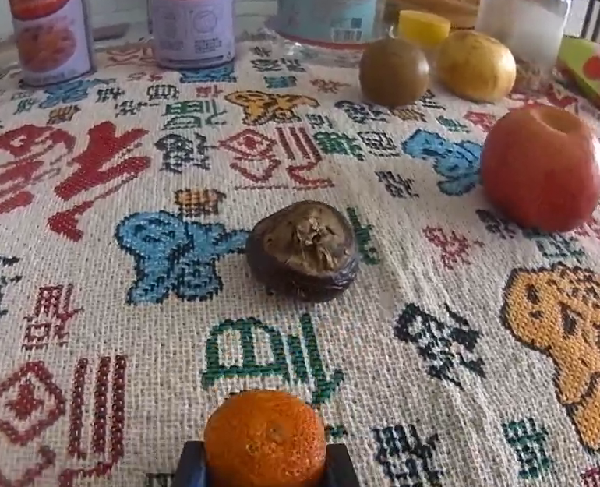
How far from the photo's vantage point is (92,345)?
152 mm

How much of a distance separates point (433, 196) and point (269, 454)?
173mm

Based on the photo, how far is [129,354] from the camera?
0.15m

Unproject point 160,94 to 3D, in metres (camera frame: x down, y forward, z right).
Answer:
(-0.106, 0.315, -0.094)

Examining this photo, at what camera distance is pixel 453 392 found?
0.485ft

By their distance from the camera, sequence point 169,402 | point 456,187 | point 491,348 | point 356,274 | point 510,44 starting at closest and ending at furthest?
point 169,402, point 491,348, point 356,274, point 456,187, point 510,44

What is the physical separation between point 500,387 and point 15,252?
0.20 metres

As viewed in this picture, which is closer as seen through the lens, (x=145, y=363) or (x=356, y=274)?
(x=145, y=363)

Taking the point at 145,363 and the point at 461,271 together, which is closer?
the point at 145,363

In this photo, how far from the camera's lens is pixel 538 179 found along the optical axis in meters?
0.20

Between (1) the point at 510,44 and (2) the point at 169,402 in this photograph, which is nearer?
(2) the point at 169,402

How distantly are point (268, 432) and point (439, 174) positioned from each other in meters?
0.19

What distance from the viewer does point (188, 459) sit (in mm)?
102

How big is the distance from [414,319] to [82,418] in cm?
11.9

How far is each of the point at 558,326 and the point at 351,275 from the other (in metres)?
0.09

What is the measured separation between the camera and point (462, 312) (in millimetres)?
179

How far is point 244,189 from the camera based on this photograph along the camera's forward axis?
0.23 meters

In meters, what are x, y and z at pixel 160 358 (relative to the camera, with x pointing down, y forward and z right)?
(0.037, 0.150, -0.046)

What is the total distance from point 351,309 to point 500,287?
0.225 feet

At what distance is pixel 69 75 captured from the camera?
338 mm

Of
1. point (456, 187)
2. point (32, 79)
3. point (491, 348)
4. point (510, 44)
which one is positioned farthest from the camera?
point (510, 44)

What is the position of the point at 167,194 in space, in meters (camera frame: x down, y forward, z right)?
(-0.024, 0.222, -0.062)

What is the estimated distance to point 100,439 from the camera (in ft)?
0.41
